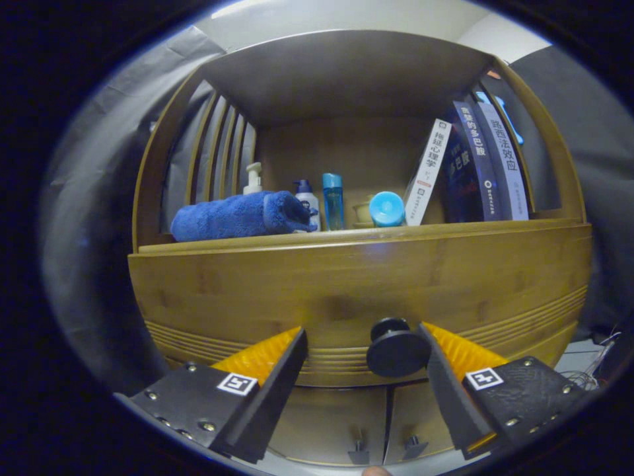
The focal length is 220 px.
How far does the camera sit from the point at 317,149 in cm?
51.9

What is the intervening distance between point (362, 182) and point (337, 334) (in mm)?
432

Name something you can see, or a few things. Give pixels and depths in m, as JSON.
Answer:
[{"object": "white pump bottle", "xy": [253, 178], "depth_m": 0.440}, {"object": "rolled blue towel", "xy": [240, 216], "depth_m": 0.230}, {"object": "round black knob", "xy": [397, 350], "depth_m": 0.105}, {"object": "blue cap", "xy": [387, 209], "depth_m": 0.188}, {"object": "countertop", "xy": [494, 228], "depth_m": 0.134}, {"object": "tall blue bottle", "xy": [333, 200], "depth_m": 0.433}]

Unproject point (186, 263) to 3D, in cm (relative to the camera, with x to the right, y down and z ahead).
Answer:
(-11.8, 2.3, 16.6)

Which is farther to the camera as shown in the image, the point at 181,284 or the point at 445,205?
the point at 445,205

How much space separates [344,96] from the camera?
0.407m

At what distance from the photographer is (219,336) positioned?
16.3 centimetres

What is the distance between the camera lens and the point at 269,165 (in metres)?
0.539

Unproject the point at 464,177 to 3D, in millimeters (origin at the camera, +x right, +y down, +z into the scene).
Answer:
(252, -128, 302)

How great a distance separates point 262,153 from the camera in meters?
0.543

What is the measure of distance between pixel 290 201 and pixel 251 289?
0.145 meters

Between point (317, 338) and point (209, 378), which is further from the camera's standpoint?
point (317, 338)

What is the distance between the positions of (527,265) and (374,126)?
1.735ft

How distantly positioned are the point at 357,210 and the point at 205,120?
36.2cm

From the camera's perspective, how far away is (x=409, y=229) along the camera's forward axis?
5.79 inches

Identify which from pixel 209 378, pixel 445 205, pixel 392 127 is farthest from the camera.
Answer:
pixel 392 127

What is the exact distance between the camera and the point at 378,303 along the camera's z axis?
14.4cm

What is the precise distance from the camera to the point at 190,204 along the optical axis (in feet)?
0.960
